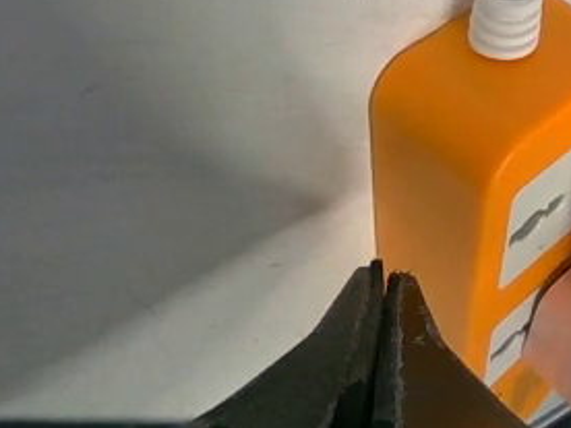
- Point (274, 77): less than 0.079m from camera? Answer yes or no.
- no
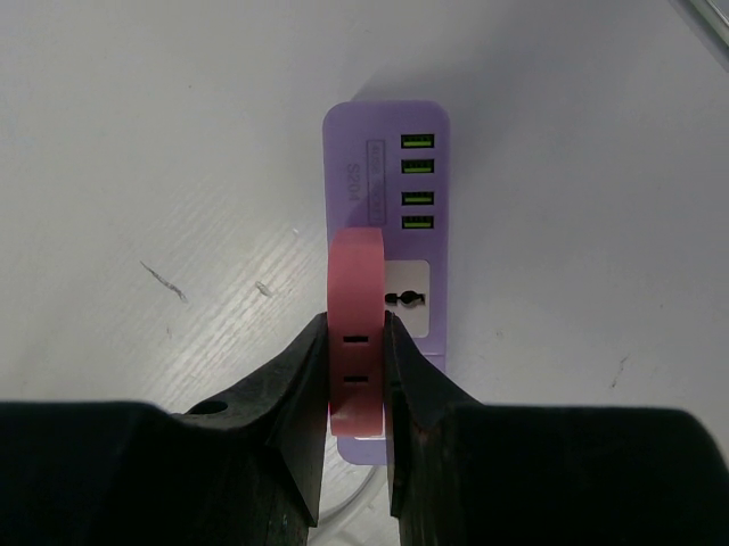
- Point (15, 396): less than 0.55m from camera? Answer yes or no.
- yes
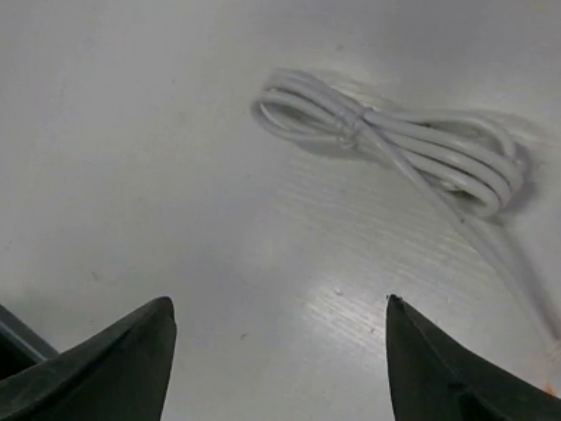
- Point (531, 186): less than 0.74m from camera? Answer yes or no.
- yes
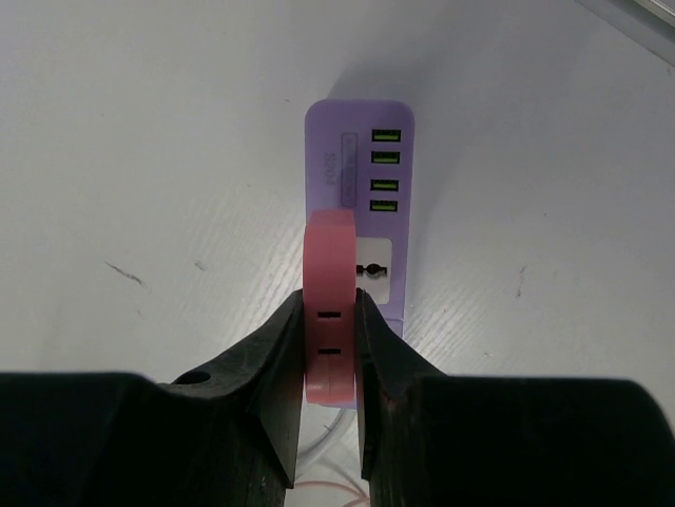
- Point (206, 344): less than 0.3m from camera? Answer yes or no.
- yes
